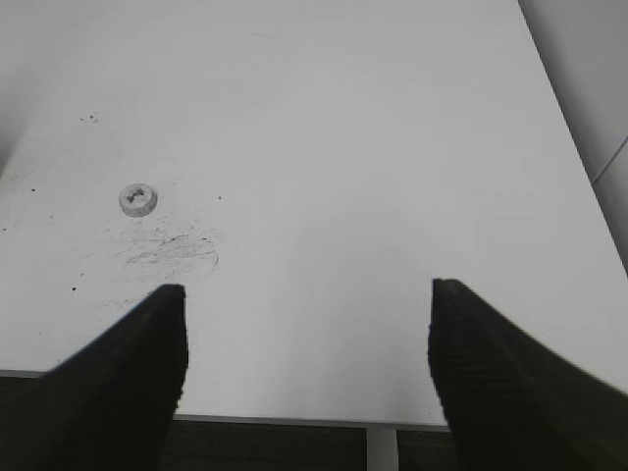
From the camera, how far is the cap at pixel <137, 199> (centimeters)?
41.8

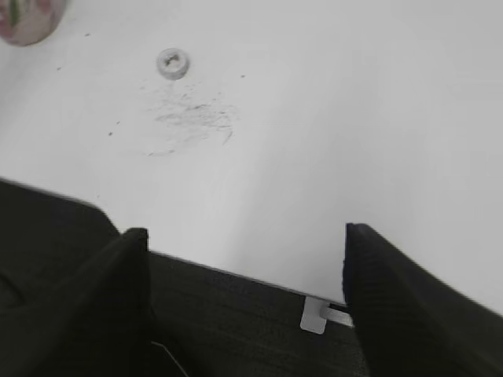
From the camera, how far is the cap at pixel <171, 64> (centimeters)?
37.9

